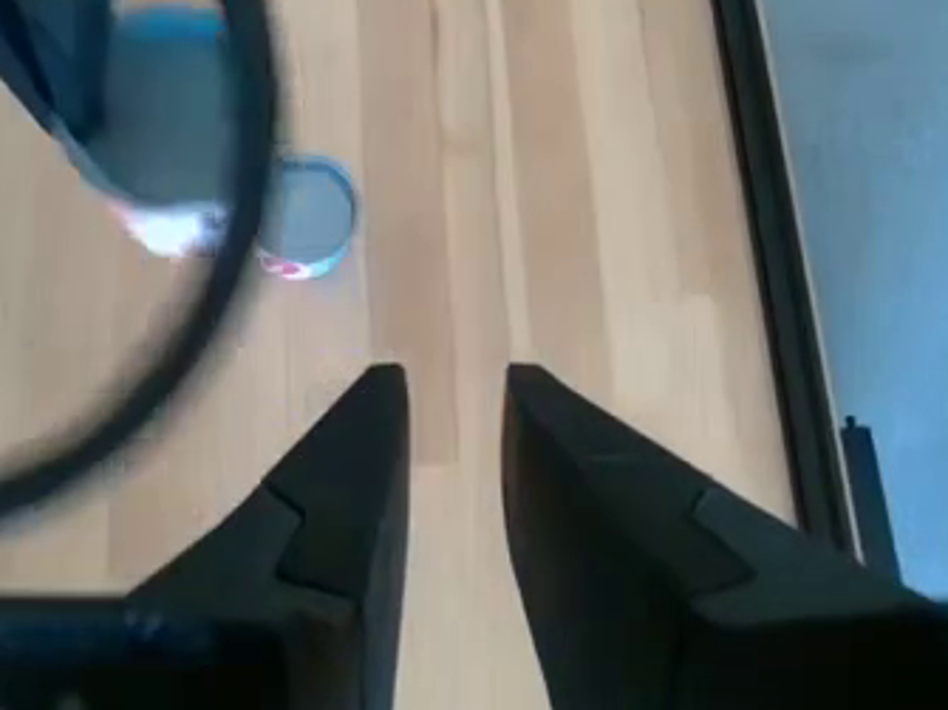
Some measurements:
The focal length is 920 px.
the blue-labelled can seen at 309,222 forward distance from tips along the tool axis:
39.0cm
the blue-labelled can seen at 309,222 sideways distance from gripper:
left: 3.4cm
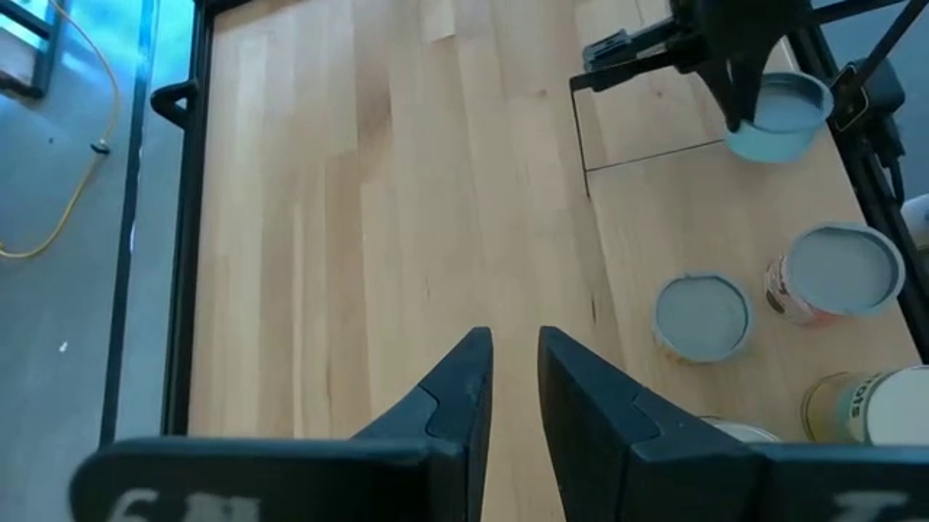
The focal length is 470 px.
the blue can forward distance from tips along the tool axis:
26.5cm
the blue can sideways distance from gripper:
right: 21.8cm
